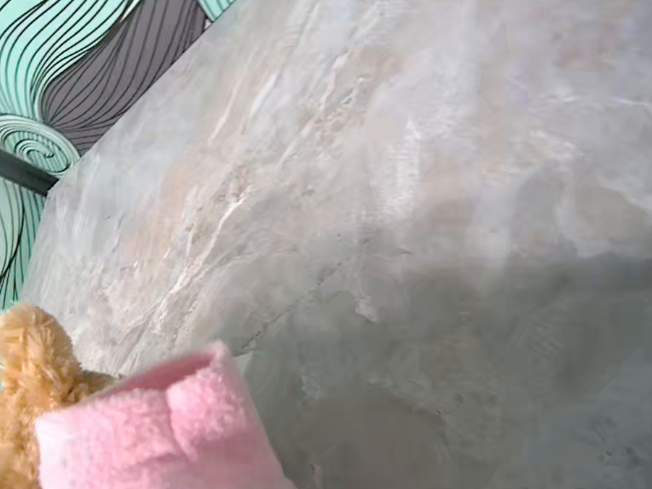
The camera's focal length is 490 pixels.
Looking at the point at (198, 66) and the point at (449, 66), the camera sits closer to the point at (449, 66).
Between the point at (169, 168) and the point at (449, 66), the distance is 10.2 inches.
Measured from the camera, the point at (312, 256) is 10.1 inches away.
